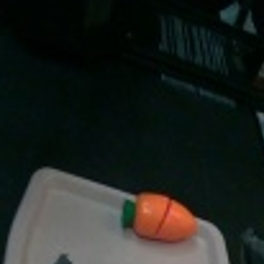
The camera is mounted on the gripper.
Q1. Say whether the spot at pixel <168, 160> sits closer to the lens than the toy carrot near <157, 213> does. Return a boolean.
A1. False

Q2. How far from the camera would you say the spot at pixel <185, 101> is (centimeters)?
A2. 65 cm.

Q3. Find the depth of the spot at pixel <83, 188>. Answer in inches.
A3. 18 in.

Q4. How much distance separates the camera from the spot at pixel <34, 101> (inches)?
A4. 21 in.

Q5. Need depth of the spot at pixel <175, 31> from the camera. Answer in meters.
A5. 0.82 m.

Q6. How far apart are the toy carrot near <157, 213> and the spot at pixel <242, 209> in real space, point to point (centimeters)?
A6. 15 cm.

